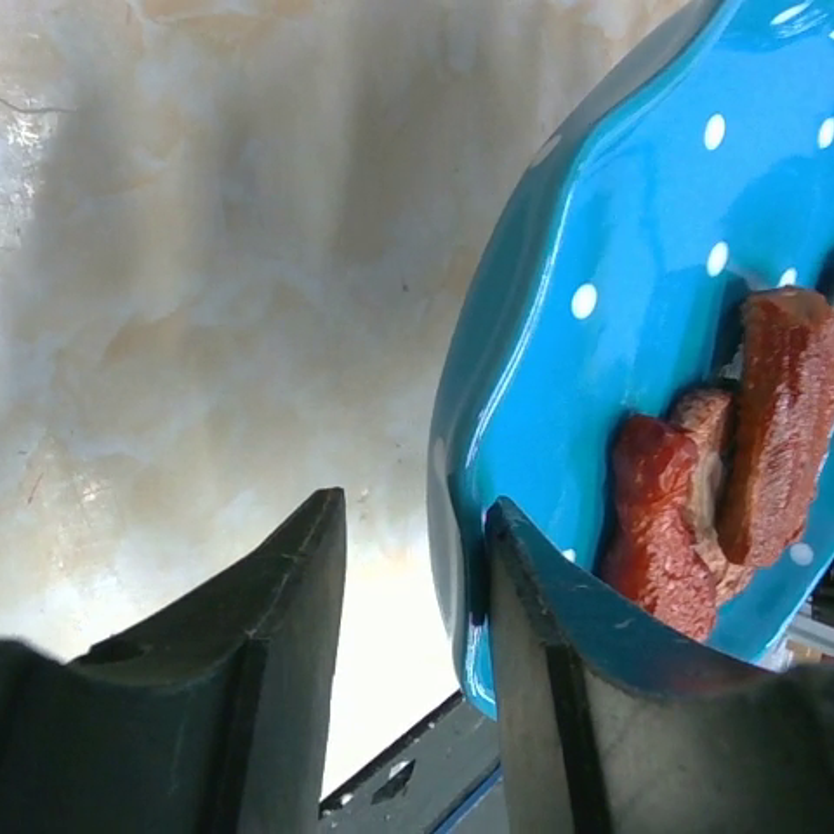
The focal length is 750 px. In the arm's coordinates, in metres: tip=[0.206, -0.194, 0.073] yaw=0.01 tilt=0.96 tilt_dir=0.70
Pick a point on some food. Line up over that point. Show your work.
Food: at (774, 435)
Going straight down, the gripper lands at: (218, 439)
Error right in the image ≈ 0.083 m
Error up in the image ≈ 0.005 m
Image right, in the arm's axes = (cos(yaw), sin(yaw)) = (cos(0.01), sin(0.01)) = (1.000, 0.010)
Image up, in the arm's axes = (-sin(yaw), cos(yaw)) = (-0.010, 1.000)
Move = error right * image right + error up * image up = 0.083 * (1.000, 0.010) + 0.005 * (-0.010, 1.000) = (0.083, 0.006) m
Target = tip + move = (0.206, -0.194) + (0.083, 0.006) = (0.289, -0.188) m
Distance to move = sqrt(0.083^2 + 0.006^2) = 0.083 m
Lined up before moving (within 0.02 m)? 0.083 >= 0.02, so no
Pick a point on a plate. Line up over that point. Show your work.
Plate: at (704, 191)
Going straight down, the gripper lands at: (218, 439)
Error right in the image ≈ 0.069 m
Error up in the image ≈ 0.061 m
Image right, in the arm's axes = (cos(yaw), sin(yaw)) = (cos(0.01), sin(0.01)) = (1.000, 0.010)
Image up, in the arm's axes = (-sin(yaw), cos(yaw)) = (-0.010, 1.000)
Move = error right * image right + error up * image up = 0.069 * (1.000, 0.010) + 0.061 * (-0.010, 1.000) = (0.068, 0.062) m
Target = tip + move = (0.206, -0.194) + (0.068, 0.062) = (0.274, -0.132) m
Distance to move = sqrt(0.068^2 + 0.062^2) = 0.092 m
Lined up before moving (within 0.02 m)? 0.092 >= 0.02, so no
